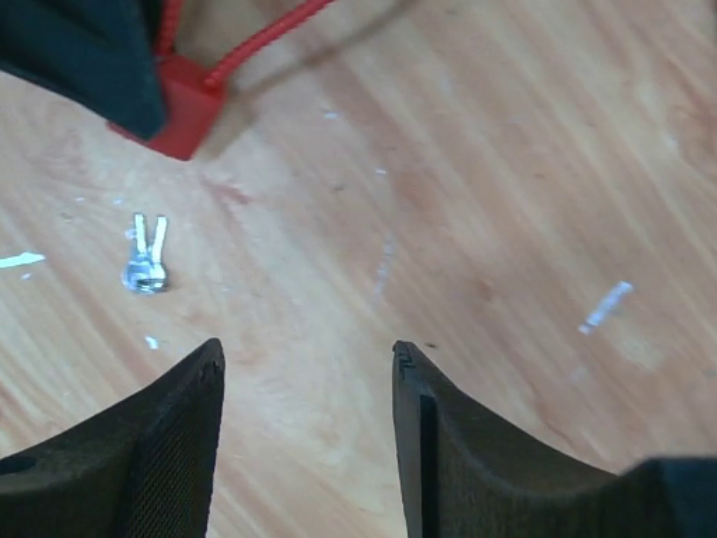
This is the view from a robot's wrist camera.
> Checking: how far is the spot at pixel x=76, y=146 from the spot at pixel x=566, y=423? (in cm)
23 cm
> Checking: how far is the spot at pixel x=77, y=463 from the spot at pixel x=345, y=35? (in cm)
20 cm
> Checking: how far is the spot at pixel x=390, y=282 from the spot at pixel x=374, y=126? (in cm)
6 cm
> Depth of the spot at pixel x=643, y=360 from the viewer? (in cm)
25 cm
> how far away is the spot at pixel x=76, y=146 from the camera in this shot
(in cm)
24 cm
> How far does the spot at pixel x=390, y=282 lie from the point of view of this shot? (in cm)
25 cm
> Please report the distance between the lens and the spot at pixel x=77, y=463. (in cm)
7 cm
